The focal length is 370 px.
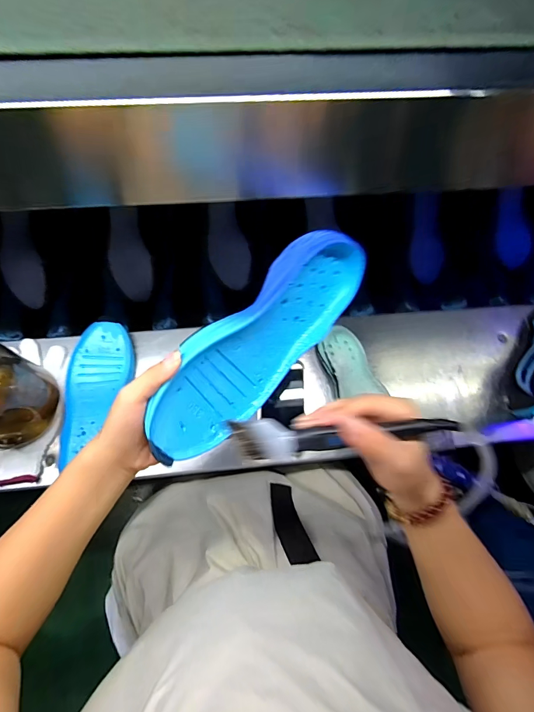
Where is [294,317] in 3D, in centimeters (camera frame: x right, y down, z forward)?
(2.7, -4.0, 37.0)

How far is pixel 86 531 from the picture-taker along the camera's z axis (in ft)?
1.043

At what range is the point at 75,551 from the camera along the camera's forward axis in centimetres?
31.6

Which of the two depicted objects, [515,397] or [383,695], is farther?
[515,397]

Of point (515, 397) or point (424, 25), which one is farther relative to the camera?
point (515, 397)

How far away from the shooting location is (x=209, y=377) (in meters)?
0.336

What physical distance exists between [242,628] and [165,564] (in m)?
0.277

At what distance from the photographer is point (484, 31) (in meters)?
0.288

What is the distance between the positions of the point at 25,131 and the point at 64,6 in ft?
0.690

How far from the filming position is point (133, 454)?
12.32 inches

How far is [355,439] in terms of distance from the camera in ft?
0.888

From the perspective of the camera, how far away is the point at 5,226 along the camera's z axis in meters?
0.631

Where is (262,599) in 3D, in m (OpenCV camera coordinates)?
(-0.004, 0.172, 0.264)

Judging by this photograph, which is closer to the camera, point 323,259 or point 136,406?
point 136,406

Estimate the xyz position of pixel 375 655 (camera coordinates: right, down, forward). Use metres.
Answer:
(0.067, 0.185, 0.235)

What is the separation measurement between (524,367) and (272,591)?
588 mm

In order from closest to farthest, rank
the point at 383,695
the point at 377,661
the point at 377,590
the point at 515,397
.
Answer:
1. the point at 383,695
2. the point at 377,661
3. the point at 377,590
4. the point at 515,397

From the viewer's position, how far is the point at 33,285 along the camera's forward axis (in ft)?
2.134

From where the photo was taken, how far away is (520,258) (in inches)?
32.54

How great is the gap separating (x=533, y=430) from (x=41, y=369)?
0.828 metres

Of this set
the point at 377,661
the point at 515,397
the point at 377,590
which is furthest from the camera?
the point at 515,397

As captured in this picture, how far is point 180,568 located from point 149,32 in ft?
1.741

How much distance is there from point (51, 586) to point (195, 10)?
1.584ft
